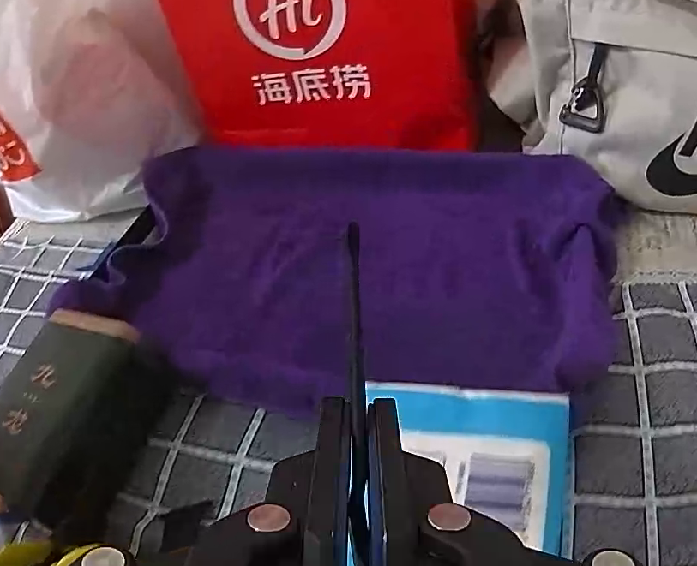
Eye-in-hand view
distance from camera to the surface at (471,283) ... 325 mm.
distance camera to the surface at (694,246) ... 314 mm.
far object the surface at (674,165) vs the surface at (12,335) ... The surface at (12,335).
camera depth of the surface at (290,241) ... 386 mm.
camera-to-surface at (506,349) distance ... 282 mm.
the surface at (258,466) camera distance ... 265 mm.
